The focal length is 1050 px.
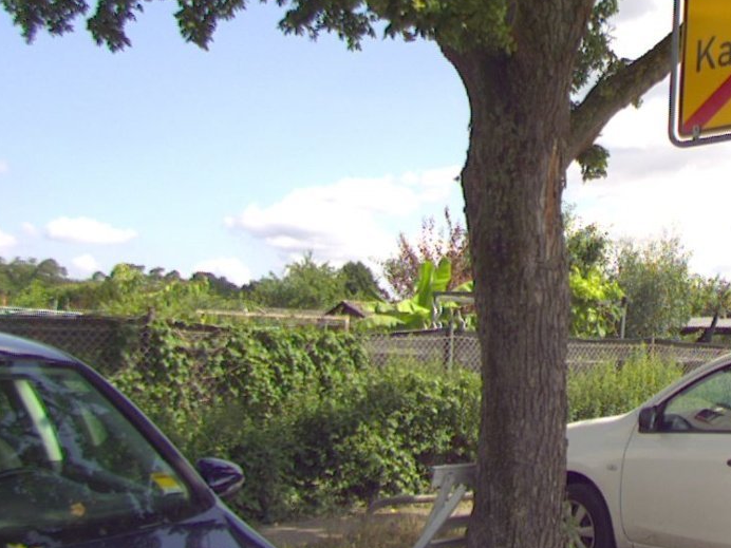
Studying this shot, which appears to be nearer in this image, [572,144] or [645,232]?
[572,144]

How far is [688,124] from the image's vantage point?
4072 millimetres

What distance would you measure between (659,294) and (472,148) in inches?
632

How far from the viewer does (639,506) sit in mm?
6106

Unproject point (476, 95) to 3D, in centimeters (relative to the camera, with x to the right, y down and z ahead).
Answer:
(51, -75, 463)

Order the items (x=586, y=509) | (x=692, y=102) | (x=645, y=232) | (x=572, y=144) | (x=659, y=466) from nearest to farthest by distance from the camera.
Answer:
(x=692, y=102)
(x=572, y=144)
(x=659, y=466)
(x=586, y=509)
(x=645, y=232)

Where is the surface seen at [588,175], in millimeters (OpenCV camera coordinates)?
(1152, -487, 5266)

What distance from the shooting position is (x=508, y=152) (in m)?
4.56

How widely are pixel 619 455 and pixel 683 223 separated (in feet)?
50.0

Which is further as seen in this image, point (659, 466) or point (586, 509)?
point (586, 509)

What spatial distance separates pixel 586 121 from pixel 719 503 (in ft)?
7.37

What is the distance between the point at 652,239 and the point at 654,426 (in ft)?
51.3

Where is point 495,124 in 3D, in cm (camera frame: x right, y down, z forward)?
(59, -63, 459)

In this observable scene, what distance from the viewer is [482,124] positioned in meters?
4.63

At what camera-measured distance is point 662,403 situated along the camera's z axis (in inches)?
235

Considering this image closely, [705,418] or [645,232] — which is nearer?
[705,418]

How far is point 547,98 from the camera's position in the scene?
447cm

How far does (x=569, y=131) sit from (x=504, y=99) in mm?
327

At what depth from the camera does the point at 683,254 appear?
2048 cm

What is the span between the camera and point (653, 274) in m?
19.9

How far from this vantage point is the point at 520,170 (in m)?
4.53

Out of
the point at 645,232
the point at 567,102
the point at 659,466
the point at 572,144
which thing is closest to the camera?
the point at 567,102

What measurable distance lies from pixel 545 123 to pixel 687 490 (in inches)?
98.6
